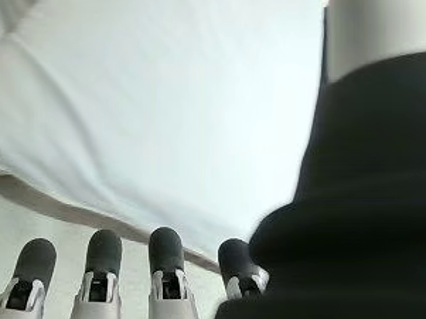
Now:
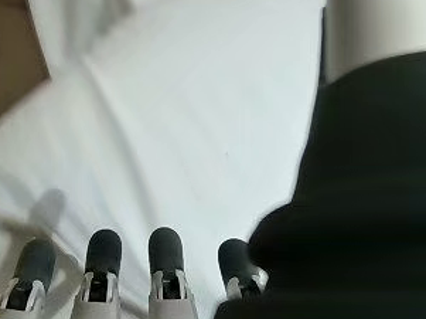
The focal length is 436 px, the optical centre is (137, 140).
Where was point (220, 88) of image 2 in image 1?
[124, 56]
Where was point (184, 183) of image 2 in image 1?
[114, 127]
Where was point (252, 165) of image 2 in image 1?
[155, 109]
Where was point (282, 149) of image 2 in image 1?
[171, 96]
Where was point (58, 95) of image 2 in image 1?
[1, 69]
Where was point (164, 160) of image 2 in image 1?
[98, 113]
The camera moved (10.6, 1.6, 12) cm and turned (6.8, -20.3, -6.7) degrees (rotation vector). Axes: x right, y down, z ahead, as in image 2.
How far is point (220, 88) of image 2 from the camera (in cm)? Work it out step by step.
Same point in image 1: (124, 56)
Lens distortion: small
Without the rotation = (124, 56) rotated by (-6.8, 20.3, 6.7) degrees = (290, 114)
Shift in x = 290 − 220 = 70 px
Pixels from centre = 290 − 137 = 153 px
Depth = (focal length × move right − pixels from centre × move ahead) ÷ shift = (436 × 10.6 − 153 × 12) ÷ 70 = (4621.6 − 1836) ÷ 70 = 2785.6 ÷ 70 = 39.8 cm
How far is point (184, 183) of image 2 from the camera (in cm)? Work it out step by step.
Same point in image 1: (114, 127)
Lens distortion: small
Without the rotation = (114, 127) rotated by (-6.8, 20.3, 6.7) degrees = (271, 187)
Shift in x = 271 − 184 = 87 px
Pixels from centre = 271 − 137 = 134 px
Depth = (focal length × move right − pixels from centre × move ahead) ÷ shift = (436 × 10.6 − 134 × 12) ÷ 87 = (4621.6 − 1608) ÷ 87 = 3013.6 ÷ 87 = 34.6 cm
